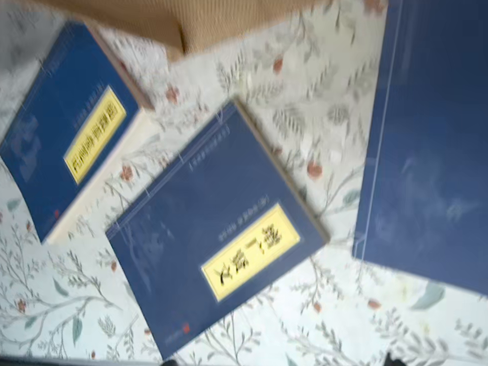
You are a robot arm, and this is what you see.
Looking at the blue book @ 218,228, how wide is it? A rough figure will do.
13cm
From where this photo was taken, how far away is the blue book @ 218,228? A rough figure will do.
29cm
